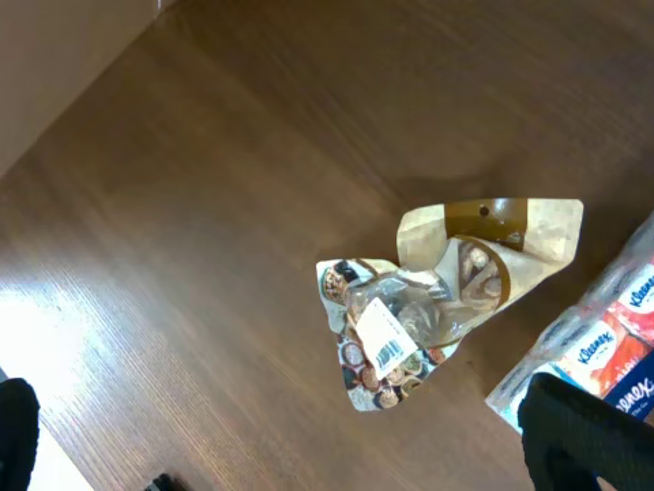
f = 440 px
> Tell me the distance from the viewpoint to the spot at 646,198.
40 centimeters
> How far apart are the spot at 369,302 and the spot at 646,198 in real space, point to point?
26 centimeters
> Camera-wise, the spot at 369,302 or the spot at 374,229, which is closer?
the spot at 369,302
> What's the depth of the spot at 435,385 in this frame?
39 centimeters
